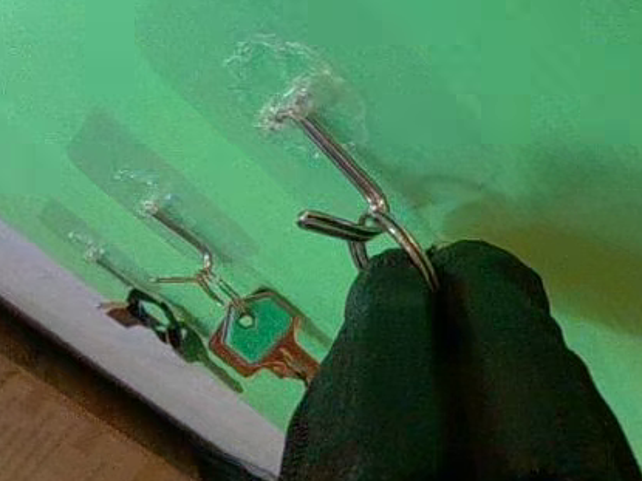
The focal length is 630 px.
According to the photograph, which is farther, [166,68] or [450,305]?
[166,68]

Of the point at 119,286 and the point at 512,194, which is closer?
the point at 512,194

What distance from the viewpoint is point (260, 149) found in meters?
0.123

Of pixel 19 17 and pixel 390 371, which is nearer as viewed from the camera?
pixel 390 371

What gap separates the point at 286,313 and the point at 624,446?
138 mm

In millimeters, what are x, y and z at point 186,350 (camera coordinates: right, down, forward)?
(-57, 47, 278)

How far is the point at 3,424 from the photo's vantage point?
0.701 meters

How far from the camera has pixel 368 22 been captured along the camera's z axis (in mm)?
83

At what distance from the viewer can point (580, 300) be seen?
0.345 ft

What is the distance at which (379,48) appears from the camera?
85 mm

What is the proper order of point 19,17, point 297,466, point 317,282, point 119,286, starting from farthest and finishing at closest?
point 119,286 → point 317,282 → point 19,17 → point 297,466

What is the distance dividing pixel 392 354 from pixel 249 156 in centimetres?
6.9

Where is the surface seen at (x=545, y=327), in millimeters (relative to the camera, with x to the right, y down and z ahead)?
(29, 11, 79)

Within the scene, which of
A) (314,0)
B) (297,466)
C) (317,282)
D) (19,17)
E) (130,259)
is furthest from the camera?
(130,259)

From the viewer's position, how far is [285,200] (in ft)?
0.443

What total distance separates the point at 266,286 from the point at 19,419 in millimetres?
621

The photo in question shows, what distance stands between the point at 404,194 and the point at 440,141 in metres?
0.018

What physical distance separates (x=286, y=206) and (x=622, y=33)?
0.278ft

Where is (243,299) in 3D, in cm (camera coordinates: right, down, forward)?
(-2.3, 1.8, 19.3)

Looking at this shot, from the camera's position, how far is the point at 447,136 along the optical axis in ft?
0.299

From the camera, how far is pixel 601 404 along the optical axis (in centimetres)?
6.9

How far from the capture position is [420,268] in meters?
0.095

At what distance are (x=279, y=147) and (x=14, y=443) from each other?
705mm
